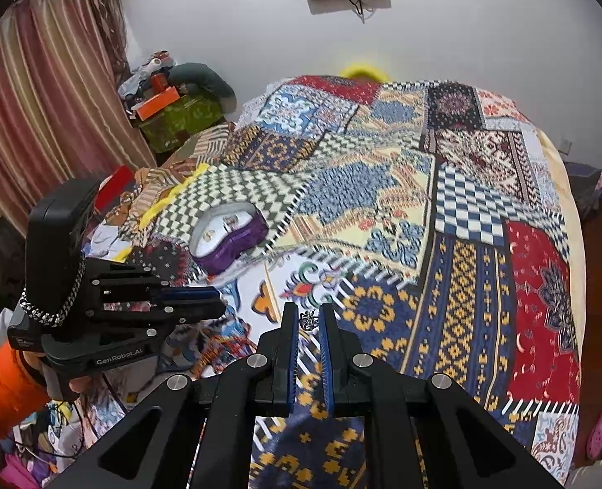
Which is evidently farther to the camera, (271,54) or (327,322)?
(271,54)

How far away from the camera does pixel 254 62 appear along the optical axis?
4.127 feet

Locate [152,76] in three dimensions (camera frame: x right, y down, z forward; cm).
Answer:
(-88.6, -100.8, 108.6)

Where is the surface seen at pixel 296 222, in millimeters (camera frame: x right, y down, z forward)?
(-5, -27, 310)

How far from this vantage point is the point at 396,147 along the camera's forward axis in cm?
35.7

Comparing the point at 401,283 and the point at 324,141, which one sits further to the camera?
the point at 324,141

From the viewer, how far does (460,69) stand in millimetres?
835

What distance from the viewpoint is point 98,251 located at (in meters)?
0.703

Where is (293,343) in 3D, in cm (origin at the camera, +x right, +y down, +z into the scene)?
(-0.3, 3.6, 8.8)

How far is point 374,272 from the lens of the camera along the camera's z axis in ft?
0.695

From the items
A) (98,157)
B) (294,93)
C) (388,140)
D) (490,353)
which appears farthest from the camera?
(98,157)

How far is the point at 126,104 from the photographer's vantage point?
1.292m

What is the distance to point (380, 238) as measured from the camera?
0.231 metres

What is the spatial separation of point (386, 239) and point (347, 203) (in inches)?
3.34

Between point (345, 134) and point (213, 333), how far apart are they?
46.2 cm

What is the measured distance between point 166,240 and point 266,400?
373 mm

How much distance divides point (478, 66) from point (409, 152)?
3.546 ft

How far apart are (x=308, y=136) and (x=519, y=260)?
446 mm

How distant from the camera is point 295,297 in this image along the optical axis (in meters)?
0.208

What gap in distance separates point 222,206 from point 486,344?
0.337 metres

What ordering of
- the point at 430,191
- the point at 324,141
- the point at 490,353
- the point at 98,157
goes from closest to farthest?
the point at 490,353
the point at 430,191
the point at 324,141
the point at 98,157

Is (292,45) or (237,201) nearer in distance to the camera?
(237,201)

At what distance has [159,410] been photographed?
52 millimetres
